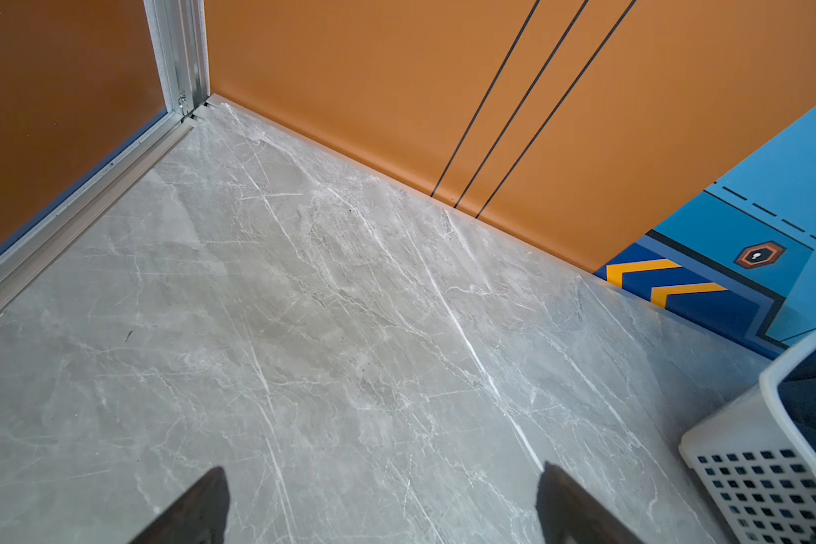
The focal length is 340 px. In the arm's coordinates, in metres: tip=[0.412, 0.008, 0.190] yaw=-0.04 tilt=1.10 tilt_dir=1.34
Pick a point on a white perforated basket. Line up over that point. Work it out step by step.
White perforated basket: pixel (779, 496)
Going straight down, the gripper lands at: (298, 520)
Error right in the image ≈ 0.399 m
Error up in the image ≈ 0.013 m
Image right, in the arm's axes = (cos(yaw), sin(yaw)) = (cos(-0.04), sin(-0.04)) = (0.999, -0.040)
Image up, in the arm's axes = (-sin(yaw), cos(yaw)) = (0.040, 0.999)
Move = error right * image right + error up * image up = 0.399 * (0.999, -0.040) + 0.013 * (0.040, 0.999) = (0.399, -0.003) m
Goal = tip + move = (0.412, 0.008) + (0.399, -0.003) = (0.811, 0.005) m
Length of the move = sqrt(0.399^2 + (-0.003)^2) = 0.399 m
Lined up before the move (within 0.02 m)? 0.399 >= 0.02, so no
